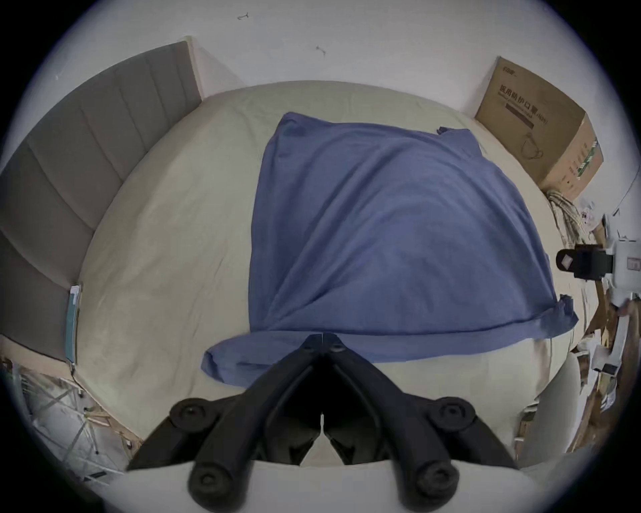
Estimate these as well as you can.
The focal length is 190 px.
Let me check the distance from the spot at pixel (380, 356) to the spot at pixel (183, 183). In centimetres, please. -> ~39.9 centimeters
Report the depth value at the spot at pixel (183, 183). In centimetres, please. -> ~27.1 centimeters
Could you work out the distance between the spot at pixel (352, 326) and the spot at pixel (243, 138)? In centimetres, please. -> ~40.7 centimeters
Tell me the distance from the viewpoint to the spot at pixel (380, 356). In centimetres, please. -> ~16.0 centimeters
